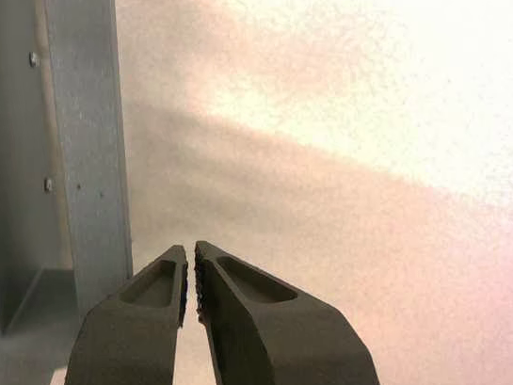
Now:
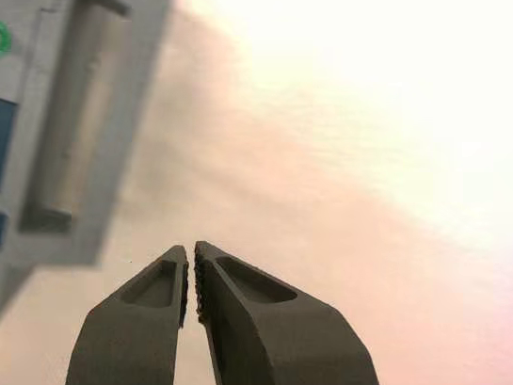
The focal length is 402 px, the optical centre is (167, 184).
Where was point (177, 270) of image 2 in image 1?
on the gripper
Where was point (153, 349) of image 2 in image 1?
on the gripper
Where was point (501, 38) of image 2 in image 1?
out of view
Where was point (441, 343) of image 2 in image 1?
hidden
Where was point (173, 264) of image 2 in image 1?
on the gripper
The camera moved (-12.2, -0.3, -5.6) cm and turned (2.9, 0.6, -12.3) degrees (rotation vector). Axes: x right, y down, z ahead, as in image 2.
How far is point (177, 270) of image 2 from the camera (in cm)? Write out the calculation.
Match in image 1: it moves with the camera, so can't triangulate
Estimated depth ~ 11.0 cm
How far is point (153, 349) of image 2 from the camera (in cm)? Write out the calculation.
Match in image 1: it moves with the camera, so can't triangulate
Estimated depth ~ 7.1 cm
